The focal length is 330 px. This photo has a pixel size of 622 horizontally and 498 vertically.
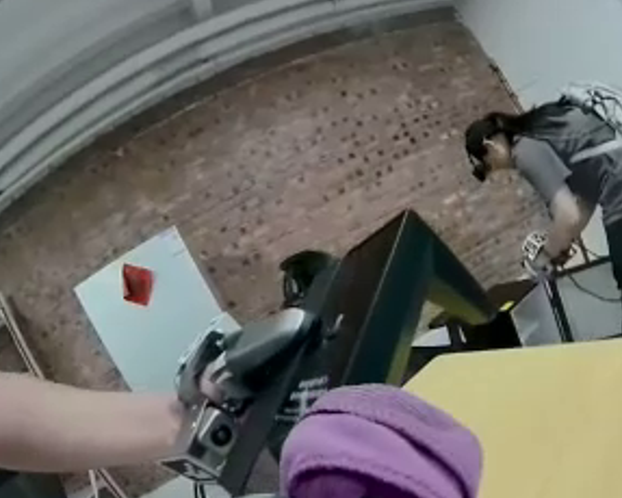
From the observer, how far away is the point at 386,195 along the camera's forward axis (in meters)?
2.10

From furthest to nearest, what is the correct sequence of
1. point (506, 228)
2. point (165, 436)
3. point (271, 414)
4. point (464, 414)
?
1. point (506, 228)
2. point (464, 414)
3. point (165, 436)
4. point (271, 414)

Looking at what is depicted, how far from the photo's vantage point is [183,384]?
25.5 centimetres

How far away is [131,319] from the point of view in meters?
1.24

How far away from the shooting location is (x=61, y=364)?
1.71m

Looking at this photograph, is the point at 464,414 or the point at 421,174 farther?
the point at 421,174

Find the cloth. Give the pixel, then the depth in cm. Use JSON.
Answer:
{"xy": [367, 442], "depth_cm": 8.5}

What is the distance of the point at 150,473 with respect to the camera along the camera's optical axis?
1653 mm

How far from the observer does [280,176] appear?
2051 mm

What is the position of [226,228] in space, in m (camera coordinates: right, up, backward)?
(-0.500, 0.132, -1.968)

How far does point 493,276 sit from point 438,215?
22.72 inches

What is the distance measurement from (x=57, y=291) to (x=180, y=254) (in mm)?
1174

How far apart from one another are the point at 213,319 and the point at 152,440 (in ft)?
3.53

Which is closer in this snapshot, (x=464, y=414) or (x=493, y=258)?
(x=464, y=414)

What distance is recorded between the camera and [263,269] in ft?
6.42

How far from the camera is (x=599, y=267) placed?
1308 millimetres

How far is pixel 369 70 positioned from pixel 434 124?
1.872 feet

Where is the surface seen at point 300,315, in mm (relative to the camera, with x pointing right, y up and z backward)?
(-8, -45, -221)
